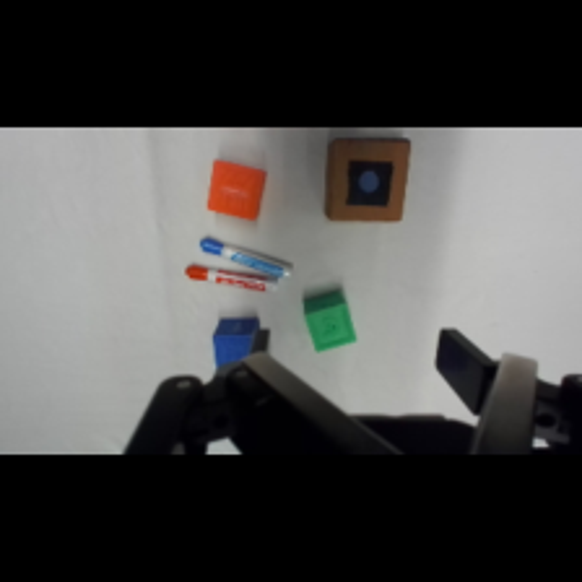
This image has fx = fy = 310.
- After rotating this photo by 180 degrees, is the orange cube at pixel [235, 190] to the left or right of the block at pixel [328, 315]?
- Right
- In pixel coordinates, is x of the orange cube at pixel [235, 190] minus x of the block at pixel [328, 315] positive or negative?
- Negative
